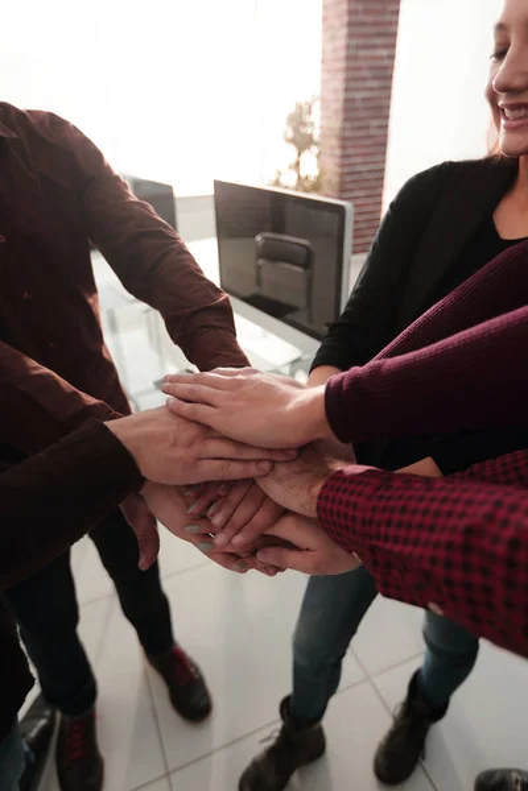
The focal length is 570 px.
**Question:** What's the depth to the black cardigan at (x=413, y=285)? Reply in plain English.
**Answer:** From where the picture was taken, the black cardigan at (x=413, y=285) is about 87.7 cm away.

**Question:** In terms of distance from the camera, does the computer monitor at (x=284, y=256) exceed the surface at (x=56, y=678)?
**Answer:** yes

**Question:** How far does the black ankle boot at (x=405, y=737) lie from the point of view of this shot? Reply in plain English.
**Answer:** The distance from the camera to the black ankle boot at (x=405, y=737) is 116.6 cm.

**Question:** Estimate depth: the surface at (x=347, y=343). Reply in plain English.
**Answer:** Seen from the camera, the surface at (x=347, y=343) lies at a depth of 94.9 cm.

